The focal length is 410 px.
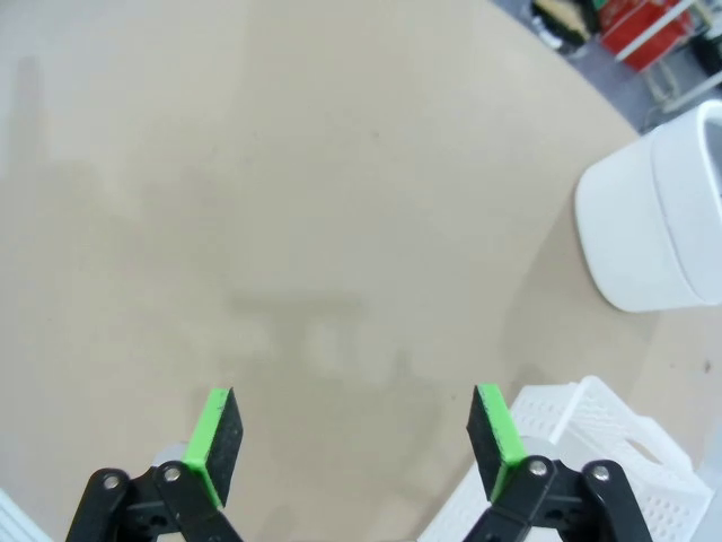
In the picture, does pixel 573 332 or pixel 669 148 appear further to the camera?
pixel 573 332

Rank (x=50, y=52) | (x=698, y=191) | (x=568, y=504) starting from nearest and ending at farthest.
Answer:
(x=568, y=504)
(x=698, y=191)
(x=50, y=52)

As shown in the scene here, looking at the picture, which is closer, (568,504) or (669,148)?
(568,504)

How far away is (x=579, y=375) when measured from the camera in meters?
0.283

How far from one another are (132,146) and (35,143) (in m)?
0.090

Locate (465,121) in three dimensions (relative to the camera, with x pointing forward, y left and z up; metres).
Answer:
(0.288, -0.079, 0.122)

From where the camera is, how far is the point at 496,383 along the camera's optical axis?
0.884 ft

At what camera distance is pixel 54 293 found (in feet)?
0.723

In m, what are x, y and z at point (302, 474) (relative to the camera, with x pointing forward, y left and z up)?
(0.239, 0.037, -0.122)

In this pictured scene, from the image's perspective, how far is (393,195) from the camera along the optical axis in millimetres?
270

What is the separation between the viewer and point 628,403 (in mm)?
291

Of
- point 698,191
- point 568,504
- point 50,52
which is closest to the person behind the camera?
point 568,504

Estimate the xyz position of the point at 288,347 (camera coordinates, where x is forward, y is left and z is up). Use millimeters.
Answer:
(247, 44, -39)

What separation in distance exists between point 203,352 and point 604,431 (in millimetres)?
274

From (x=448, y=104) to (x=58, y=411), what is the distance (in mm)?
357

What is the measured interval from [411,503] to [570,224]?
241 mm

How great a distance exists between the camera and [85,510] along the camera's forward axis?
6.8 centimetres

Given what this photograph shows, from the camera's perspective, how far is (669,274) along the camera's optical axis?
216 millimetres

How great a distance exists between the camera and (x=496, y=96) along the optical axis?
0.977 ft

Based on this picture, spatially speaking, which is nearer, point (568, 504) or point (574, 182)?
point (568, 504)

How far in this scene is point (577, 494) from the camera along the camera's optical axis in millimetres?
83

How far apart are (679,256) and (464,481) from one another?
0.207 meters

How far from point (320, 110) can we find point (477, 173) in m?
0.121
